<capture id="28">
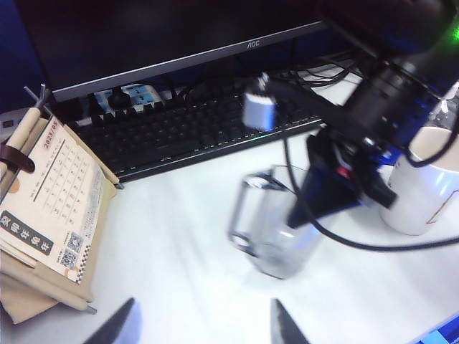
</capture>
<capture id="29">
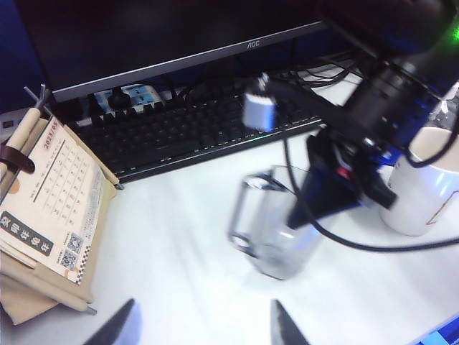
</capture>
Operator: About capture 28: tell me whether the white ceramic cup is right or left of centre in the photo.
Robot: right
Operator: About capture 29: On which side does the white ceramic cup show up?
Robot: right
